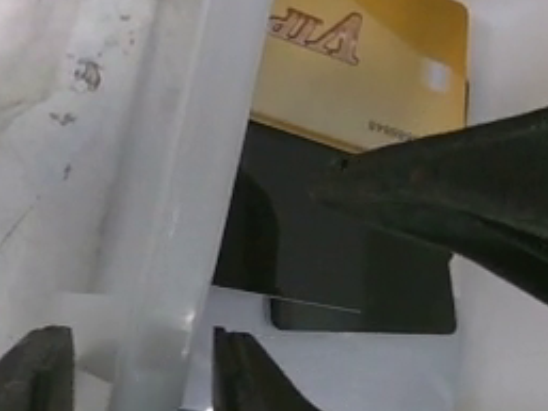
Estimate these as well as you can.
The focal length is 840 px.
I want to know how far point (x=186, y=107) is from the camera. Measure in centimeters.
12.7 centimeters from the camera.
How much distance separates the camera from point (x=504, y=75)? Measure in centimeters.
Depth: 24.6 centimeters.
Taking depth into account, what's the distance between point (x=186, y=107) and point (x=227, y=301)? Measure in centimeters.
approx 8.4 centimeters
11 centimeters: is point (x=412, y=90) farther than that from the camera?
yes
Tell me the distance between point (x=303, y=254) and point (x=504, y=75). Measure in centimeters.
It comes to 8.5 centimeters.
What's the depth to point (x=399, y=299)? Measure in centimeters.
Somewhere near 21.9 centimeters.
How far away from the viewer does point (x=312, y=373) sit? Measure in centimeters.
Close to 21.2 centimeters.
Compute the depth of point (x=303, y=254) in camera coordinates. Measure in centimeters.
20.7 centimeters, roughly.
